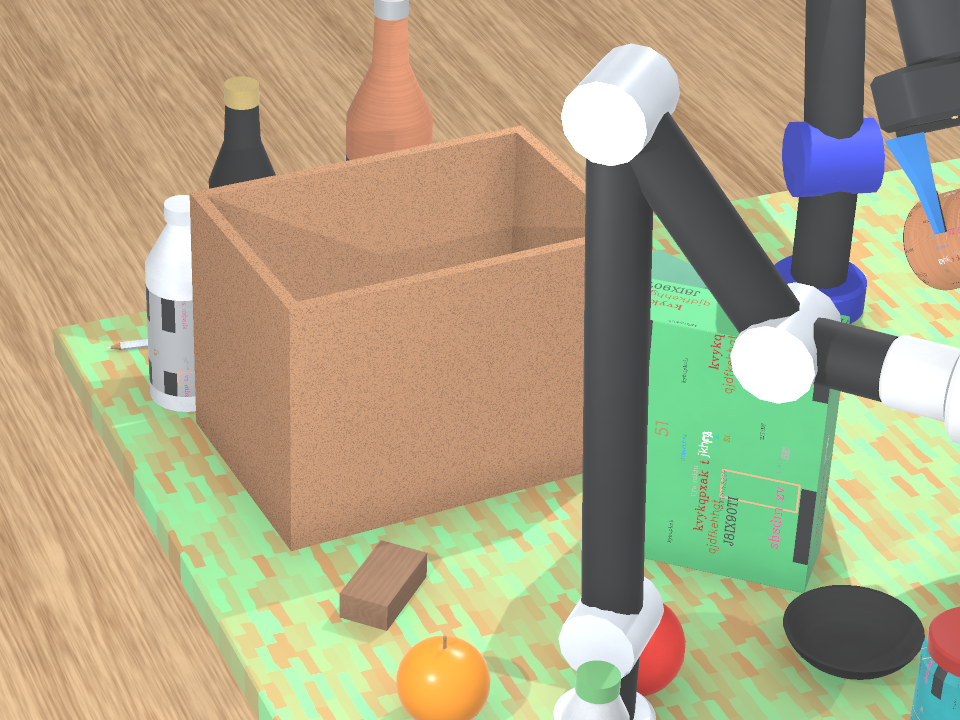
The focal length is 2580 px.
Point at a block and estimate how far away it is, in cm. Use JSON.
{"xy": [383, 585], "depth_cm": 195.3}
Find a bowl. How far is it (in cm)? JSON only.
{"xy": [853, 631], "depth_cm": 195.6}
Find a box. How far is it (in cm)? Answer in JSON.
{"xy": [729, 453], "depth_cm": 195.7}
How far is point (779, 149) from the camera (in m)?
4.648
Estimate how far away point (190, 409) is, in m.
2.187
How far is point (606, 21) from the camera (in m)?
5.090
